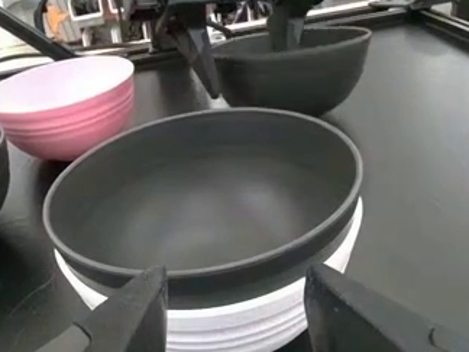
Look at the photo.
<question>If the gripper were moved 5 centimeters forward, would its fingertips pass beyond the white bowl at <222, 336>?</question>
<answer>No.</answer>
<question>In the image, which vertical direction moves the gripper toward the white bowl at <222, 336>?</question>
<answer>Down.</answer>
